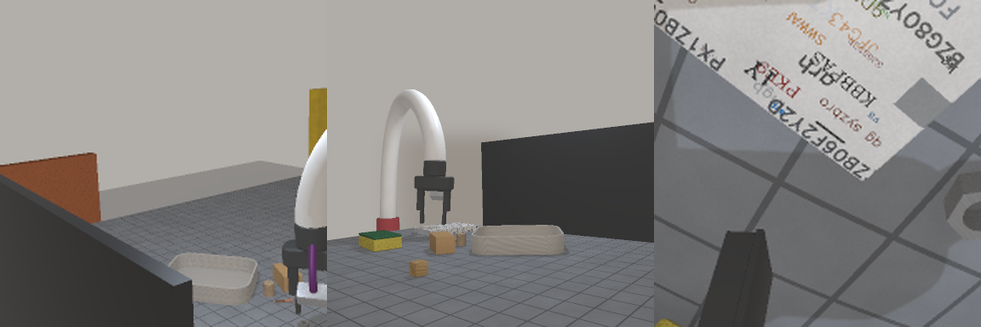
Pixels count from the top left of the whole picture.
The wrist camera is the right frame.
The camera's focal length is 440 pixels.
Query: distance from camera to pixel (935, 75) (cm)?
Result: Around 9.4 centimetres
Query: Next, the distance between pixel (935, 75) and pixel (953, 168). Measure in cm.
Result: Around 4.2 centimetres
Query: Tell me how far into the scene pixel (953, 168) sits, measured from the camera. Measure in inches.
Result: Around 5.0 inches
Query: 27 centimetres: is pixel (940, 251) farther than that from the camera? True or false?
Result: False
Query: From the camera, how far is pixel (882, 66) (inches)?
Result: Around 3.7 inches
